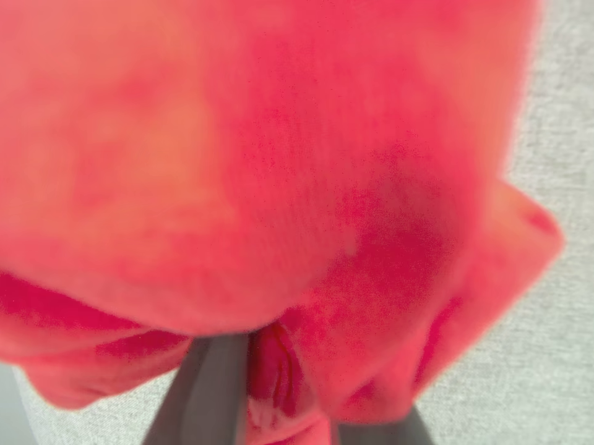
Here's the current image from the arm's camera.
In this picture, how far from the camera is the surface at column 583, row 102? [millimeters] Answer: 86 mm.
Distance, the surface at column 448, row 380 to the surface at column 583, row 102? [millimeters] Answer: 98 mm.
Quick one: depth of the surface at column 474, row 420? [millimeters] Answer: 116 mm.
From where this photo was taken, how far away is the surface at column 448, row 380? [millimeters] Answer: 112 mm.
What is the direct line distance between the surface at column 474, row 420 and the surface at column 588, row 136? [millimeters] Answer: 105 mm.
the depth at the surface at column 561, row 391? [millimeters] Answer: 110 mm.
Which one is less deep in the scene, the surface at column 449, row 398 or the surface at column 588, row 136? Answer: The surface at column 588, row 136.
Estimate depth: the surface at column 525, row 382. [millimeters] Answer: 110 mm.
